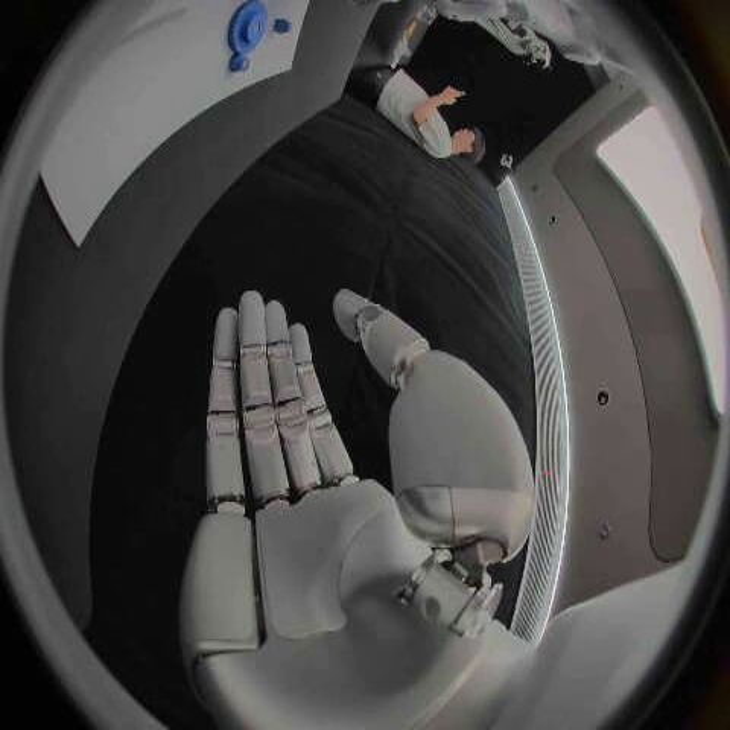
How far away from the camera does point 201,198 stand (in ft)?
0.696

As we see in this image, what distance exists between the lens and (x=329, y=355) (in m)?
0.519

